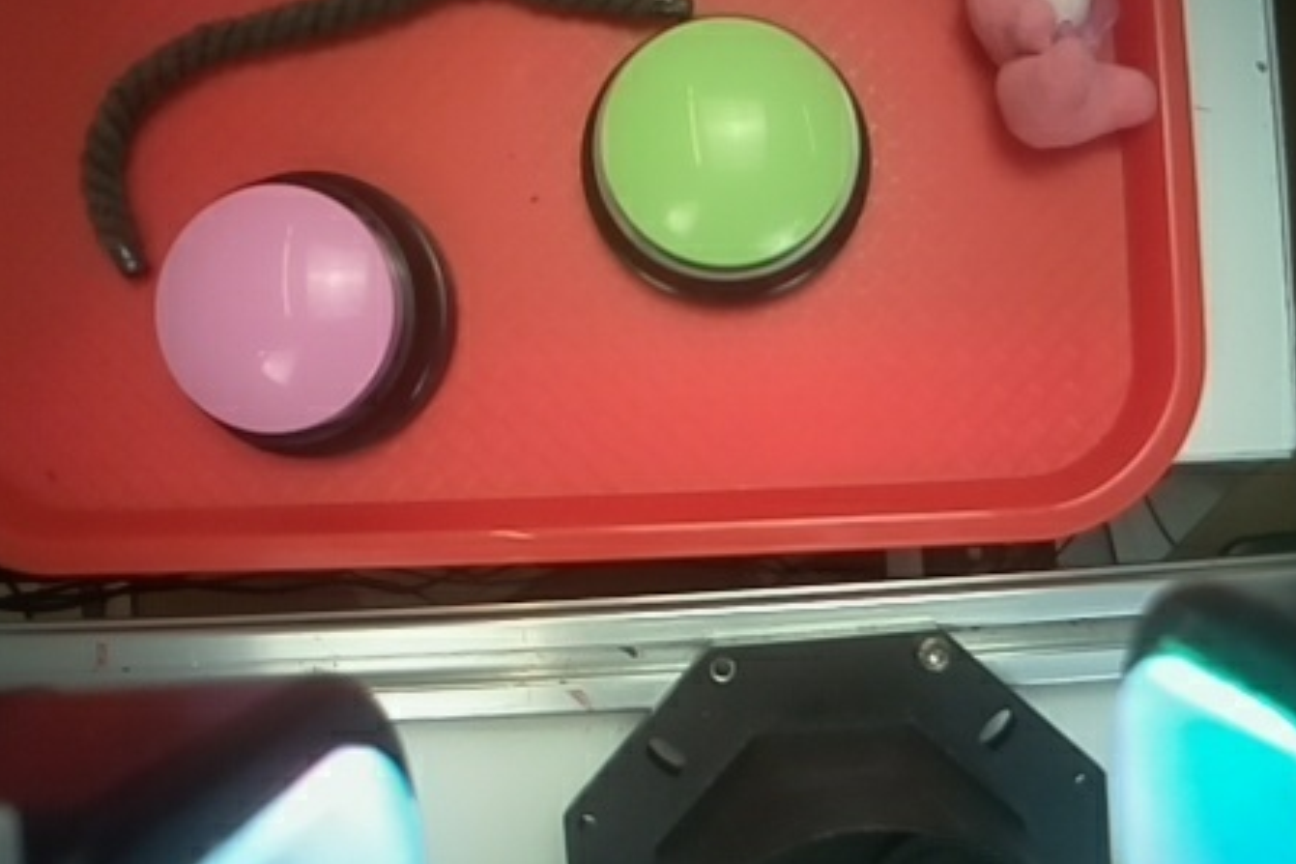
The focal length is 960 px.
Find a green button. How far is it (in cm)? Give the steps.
Position in the image: (729, 149)
Edge pixels: (587, 156), (865, 156)
Size in the image = 865 - 587 = 278 px
Physical size ≈ 8.4 cm
Depth = focal length * physical size / size in the image = 960 * 8.4 / 278 = 29.0 cm
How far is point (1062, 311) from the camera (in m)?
0.315
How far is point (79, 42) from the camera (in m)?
0.299
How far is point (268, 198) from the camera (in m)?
0.275
